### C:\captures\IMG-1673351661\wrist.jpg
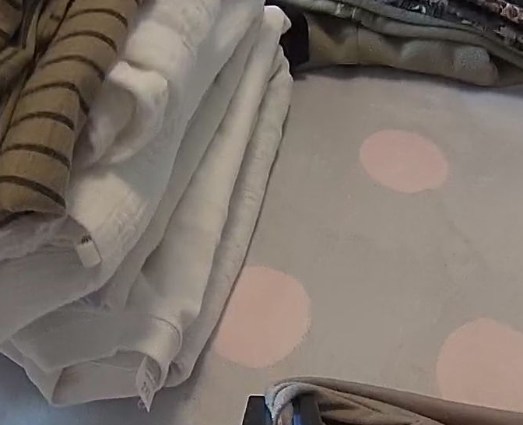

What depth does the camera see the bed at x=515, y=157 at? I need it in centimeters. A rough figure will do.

43 centimeters.

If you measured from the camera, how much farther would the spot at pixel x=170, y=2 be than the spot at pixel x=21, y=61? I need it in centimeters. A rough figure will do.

4 centimeters.

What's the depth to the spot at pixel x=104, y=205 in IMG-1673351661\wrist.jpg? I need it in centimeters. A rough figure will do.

20 centimeters.

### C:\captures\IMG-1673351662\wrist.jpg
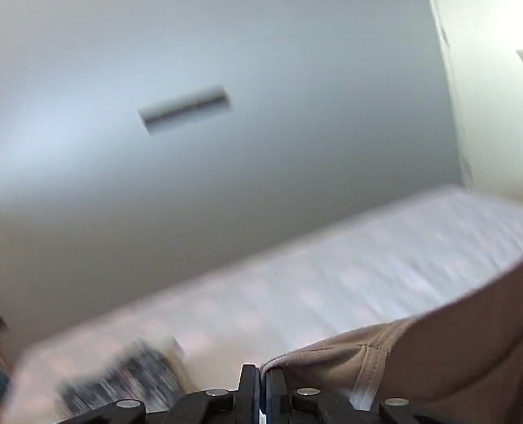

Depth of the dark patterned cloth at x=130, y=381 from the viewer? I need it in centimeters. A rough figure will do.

68 centimeters.

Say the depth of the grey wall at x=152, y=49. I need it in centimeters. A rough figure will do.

185 centimeters.

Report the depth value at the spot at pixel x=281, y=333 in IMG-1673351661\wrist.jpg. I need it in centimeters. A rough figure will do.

34 centimeters.

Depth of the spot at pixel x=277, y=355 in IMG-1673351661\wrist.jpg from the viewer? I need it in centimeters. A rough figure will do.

33 centimeters.

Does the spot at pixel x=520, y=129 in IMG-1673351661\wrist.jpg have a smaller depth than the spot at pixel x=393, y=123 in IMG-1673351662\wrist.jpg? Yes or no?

Yes.

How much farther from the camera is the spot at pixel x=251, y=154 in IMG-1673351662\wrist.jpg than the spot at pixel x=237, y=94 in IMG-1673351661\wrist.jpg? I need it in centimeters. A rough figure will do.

171 centimeters.

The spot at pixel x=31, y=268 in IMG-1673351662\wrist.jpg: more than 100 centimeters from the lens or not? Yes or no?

Yes.

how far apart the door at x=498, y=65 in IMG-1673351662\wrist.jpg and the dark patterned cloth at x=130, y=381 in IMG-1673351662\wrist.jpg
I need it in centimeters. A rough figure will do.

239 centimeters.

